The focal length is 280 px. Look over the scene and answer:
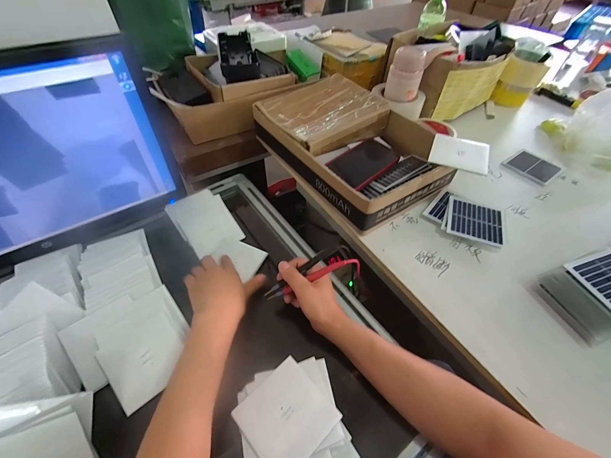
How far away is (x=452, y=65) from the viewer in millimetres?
557

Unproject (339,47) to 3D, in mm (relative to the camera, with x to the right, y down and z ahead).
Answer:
(87, -464, 712)

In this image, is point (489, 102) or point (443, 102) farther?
point (489, 102)

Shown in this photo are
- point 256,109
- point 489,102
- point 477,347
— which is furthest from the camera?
point 489,102

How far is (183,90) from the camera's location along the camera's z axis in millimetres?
600

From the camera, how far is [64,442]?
286 mm

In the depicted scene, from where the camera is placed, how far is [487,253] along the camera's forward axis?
0.433 meters

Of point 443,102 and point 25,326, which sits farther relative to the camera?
point 443,102

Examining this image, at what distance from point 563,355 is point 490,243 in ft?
0.653

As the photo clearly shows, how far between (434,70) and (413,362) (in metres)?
0.568

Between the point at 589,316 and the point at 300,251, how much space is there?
1.314 ft

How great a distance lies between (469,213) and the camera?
1.526 feet

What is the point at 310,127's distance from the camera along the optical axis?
53.0 centimetres

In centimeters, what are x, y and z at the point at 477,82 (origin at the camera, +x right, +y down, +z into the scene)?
(37.5, -32.1, 60.7)

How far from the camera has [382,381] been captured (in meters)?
0.335

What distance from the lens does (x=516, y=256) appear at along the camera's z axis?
1.461ft

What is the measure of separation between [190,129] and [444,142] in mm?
498

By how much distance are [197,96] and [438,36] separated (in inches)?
23.52

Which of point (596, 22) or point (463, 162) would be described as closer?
point (463, 162)

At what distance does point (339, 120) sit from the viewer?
539 mm

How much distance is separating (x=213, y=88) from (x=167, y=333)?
19.06 inches

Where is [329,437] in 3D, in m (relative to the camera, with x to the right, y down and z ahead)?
(0.027, 0.227, 0.301)

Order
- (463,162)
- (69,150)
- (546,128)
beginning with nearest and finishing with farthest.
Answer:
(69,150) < (463,162) < (546,128)
